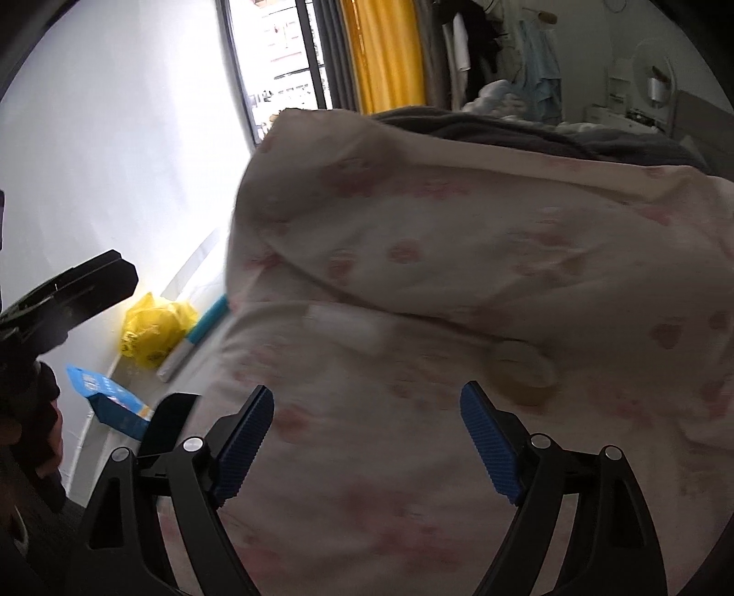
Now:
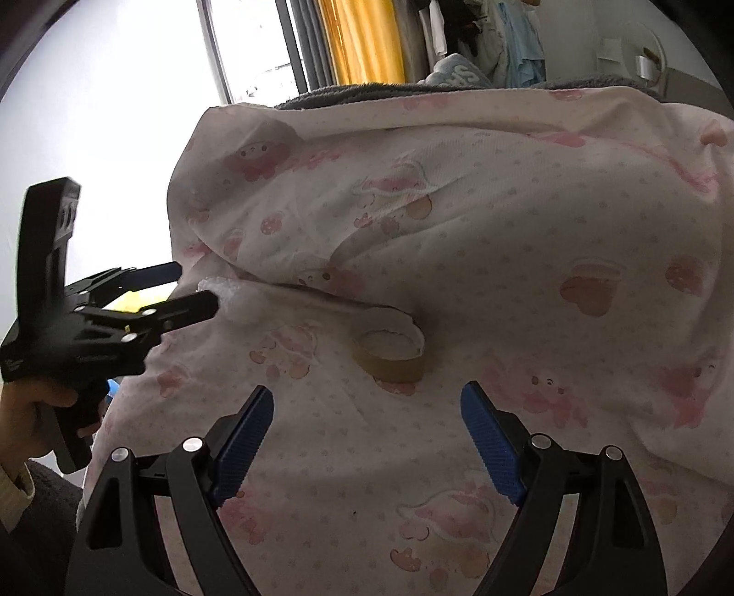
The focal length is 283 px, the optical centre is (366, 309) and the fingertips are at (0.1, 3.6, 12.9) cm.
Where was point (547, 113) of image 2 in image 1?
[641, 187]
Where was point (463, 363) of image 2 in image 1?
[575, 388]
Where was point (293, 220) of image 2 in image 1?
[440, 254]
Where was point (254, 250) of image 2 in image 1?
[381, 277]
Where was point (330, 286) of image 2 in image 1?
[472, 321]
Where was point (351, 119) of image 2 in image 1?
[484, 159]
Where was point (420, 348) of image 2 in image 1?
[551, 377]
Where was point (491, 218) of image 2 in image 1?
[625, 282]
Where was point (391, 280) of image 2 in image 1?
[537, 321]
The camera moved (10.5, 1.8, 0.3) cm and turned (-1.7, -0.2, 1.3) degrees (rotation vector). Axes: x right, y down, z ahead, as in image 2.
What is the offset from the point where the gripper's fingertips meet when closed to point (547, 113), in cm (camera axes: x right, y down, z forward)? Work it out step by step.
In image 1: (641, 187)
Lens distortion: too large to triangulate
Estimated depth ≈ 11.7 cm
Right of the camera ≈ 11.4 cm
Down from the camera ≈ -12.3 cm
From the fingertips = (right, down, depth) - fingertips = (11.4, -12.3, 11.7) - (0.1, 3.6, 12.9) = (11.3, -15.9, -1.2) cm
Between the fingers? no
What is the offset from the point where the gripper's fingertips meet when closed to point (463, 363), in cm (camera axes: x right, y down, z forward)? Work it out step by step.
In image 1: (575, 388)
Lens distortion: too large to triangulate
Estimated depth ≈ 16.6 cm
Right of the camera ≈ 6.0 cm
Down from the camera ≈ 3.4 cm
From the fingertips = (right, down, depth) - fingertips = (6.0, 3.4, 16.6) - (0.1, 3.6, 12.9) = (5.9, -0.2, 3.7) cm
Between the fingers? no
